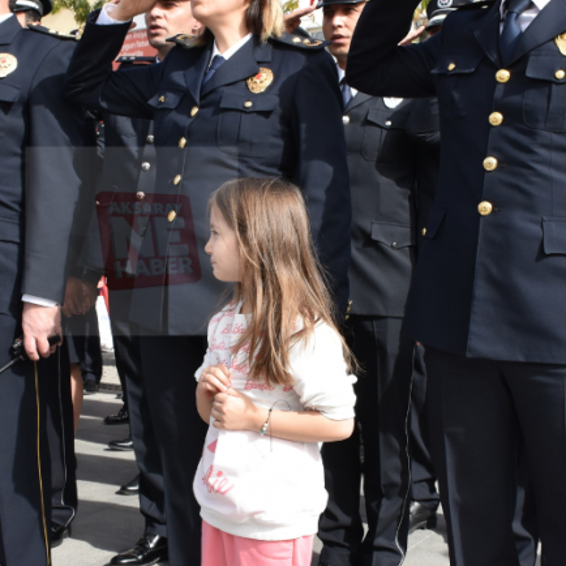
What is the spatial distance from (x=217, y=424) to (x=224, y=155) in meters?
1.00

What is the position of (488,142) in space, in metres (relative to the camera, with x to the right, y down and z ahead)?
(0.54, -0.37, 2.77)

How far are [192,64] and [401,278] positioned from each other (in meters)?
1.23

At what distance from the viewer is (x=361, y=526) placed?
13.4 ft

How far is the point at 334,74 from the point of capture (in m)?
3.34

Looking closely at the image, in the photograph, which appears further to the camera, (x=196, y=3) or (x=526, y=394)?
(x=196, y=3)

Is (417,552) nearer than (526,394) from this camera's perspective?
No

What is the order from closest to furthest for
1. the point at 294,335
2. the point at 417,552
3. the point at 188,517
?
the point at 294,335 → the point at 188,517 → the point at 417,552

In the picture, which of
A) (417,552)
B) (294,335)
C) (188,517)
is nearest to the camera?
(294,335)

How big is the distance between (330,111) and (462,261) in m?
0.75

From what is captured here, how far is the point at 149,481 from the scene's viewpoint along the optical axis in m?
4.64

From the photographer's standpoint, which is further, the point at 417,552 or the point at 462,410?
the point at 417,552

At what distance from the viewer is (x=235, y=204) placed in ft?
8.44

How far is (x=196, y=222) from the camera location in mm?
3189

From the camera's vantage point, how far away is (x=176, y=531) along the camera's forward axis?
3.16 m

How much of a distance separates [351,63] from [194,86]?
0.50 metres

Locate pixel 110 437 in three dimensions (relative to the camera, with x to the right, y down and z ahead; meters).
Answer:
(-1.19, 1.06, 7.25)

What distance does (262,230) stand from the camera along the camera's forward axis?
2.56 m

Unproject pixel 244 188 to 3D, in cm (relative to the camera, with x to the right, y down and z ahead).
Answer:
(-9, -23, 258)

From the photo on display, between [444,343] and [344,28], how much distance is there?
2.00m

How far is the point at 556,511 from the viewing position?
273 cm

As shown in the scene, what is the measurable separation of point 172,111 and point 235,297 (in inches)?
35.5

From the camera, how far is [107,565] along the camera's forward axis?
172 inches
